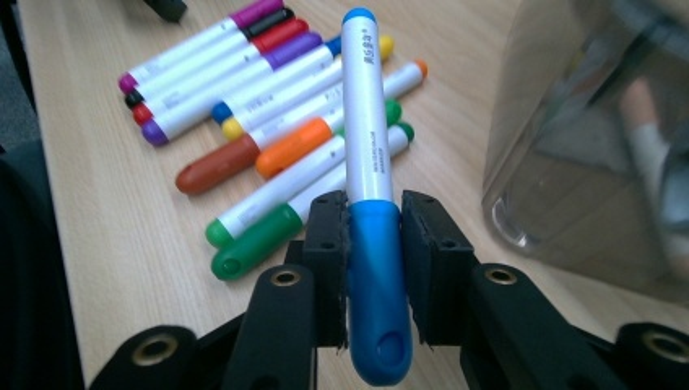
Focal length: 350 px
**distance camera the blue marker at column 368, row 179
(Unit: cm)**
9.9cm

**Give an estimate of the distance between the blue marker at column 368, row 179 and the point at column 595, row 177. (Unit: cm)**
7.8cm

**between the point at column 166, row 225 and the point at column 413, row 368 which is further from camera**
The point at column 166, row 225

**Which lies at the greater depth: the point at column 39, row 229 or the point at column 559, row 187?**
The point at column 39, row 229

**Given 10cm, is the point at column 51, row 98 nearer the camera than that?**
No

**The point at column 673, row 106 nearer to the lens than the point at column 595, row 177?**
Yes

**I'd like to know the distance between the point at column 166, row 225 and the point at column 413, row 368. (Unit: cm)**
14.2cm

